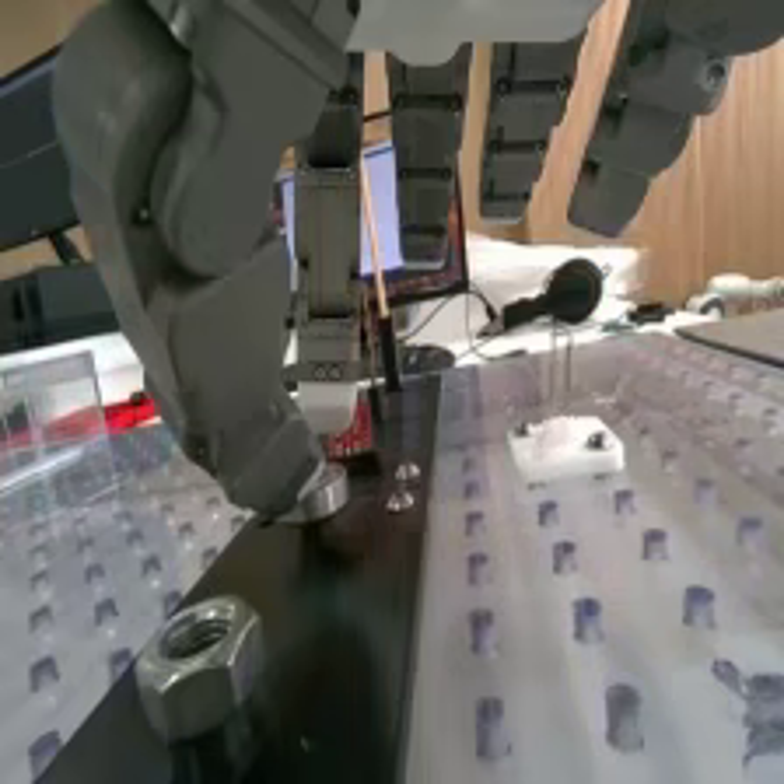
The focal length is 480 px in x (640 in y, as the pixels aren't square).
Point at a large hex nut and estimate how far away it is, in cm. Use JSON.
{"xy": [204, 663], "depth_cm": 7.7}
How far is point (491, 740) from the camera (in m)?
0.087
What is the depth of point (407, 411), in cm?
27.6
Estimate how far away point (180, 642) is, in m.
0.086
